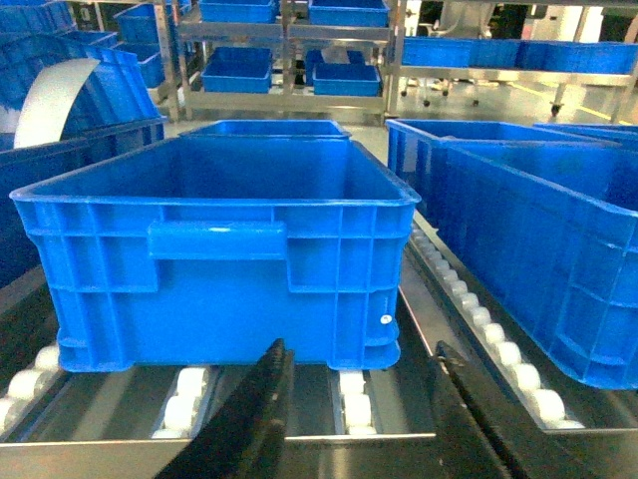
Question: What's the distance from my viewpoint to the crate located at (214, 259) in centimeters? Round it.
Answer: 32 cm.

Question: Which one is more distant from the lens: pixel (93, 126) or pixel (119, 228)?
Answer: Pixel (93, 126).

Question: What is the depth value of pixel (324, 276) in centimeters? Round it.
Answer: 34 cm.

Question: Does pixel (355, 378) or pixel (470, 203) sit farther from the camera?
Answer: Pixel (470, 203).

